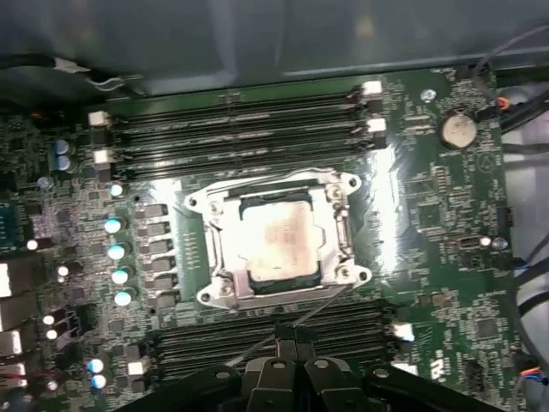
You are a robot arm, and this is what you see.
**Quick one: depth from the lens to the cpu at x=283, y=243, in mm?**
195mm

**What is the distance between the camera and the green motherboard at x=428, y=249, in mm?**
208mm

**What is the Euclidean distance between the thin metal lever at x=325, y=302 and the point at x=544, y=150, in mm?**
179mm

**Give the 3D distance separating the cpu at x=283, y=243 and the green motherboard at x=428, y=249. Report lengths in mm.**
90mm

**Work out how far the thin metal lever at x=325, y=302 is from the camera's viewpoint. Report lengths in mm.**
204mm

